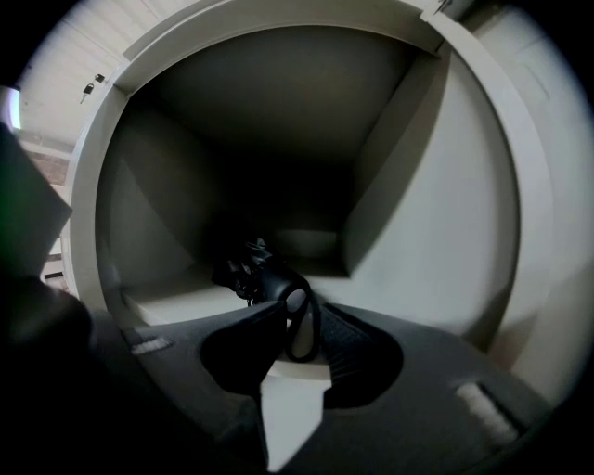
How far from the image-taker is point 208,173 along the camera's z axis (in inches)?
9.29

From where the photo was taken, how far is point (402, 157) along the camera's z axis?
0.10 meters

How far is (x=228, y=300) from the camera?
5.55 inches

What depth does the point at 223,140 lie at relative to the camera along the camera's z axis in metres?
0.20

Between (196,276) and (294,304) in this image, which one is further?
(196,276)

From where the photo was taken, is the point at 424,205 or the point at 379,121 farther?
the point at 379,121

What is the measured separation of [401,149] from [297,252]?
356 mm

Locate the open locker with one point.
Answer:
(436, 223)

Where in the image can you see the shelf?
(171,301)

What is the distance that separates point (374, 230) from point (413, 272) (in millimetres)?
85

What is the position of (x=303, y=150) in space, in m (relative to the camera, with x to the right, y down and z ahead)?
(0.010, -0.157, 0.239)

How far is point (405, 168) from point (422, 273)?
8.7 cm

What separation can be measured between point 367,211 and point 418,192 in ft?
0.35

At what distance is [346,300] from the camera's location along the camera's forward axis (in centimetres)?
16.7

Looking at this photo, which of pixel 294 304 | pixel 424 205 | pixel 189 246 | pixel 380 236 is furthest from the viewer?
pixel 189 246

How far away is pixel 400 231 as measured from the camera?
0.357 ft

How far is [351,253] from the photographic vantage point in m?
0.26

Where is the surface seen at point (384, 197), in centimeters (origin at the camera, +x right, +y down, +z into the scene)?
(9.5, -4.2, 13.9)

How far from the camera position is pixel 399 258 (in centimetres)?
10.7
